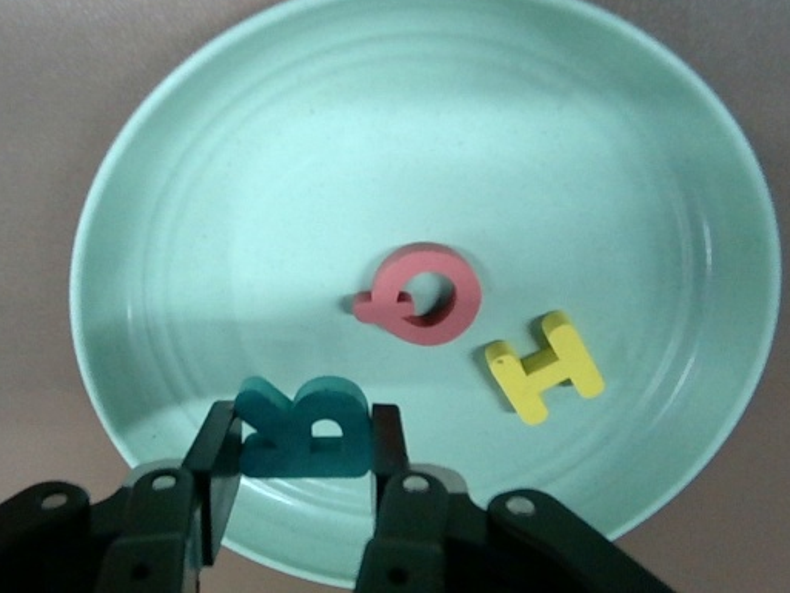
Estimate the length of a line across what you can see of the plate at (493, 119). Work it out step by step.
Physical size ≈ 18.6 cm
Edges: (91, 187), (778, 291)
Apparent size = √((778 - 91)² + (291 - 187)²) = 695 px
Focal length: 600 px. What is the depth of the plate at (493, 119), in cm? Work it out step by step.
Depth = focal length · physical size / apparent size = 600 · 18.6 / 695 = 16.1 cm
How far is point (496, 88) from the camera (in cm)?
16.5
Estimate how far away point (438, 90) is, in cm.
16.6
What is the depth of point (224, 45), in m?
0.141
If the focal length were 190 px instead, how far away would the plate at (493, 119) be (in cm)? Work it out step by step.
Depth = focal length · physical size / apparent size = 190 · 18.6 / 695 = 5.1 cm
